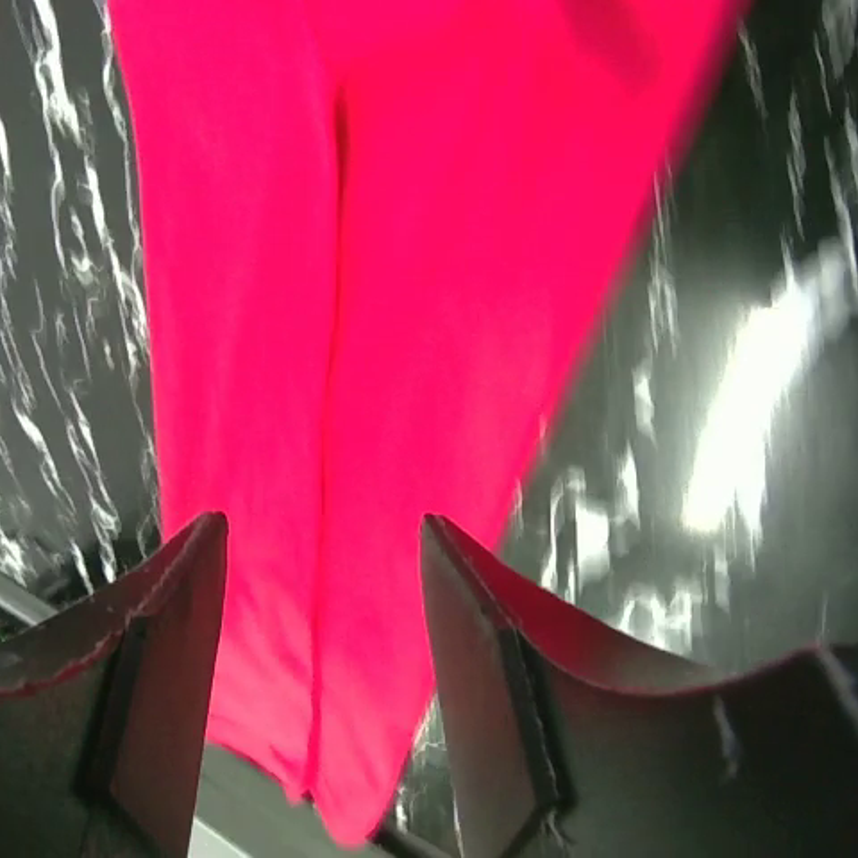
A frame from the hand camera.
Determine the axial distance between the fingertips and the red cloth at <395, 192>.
145 mm

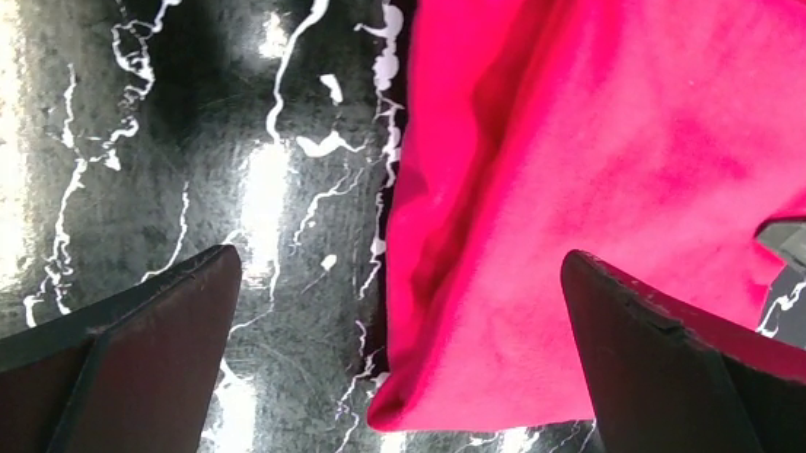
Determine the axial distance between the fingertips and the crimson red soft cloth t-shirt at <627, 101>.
76 mm

